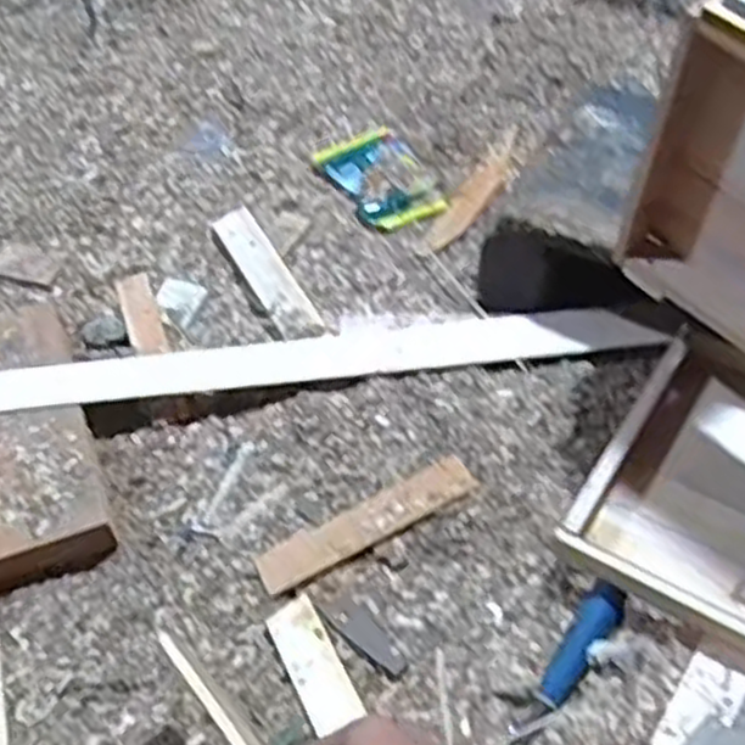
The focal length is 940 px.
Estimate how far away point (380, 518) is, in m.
0.694
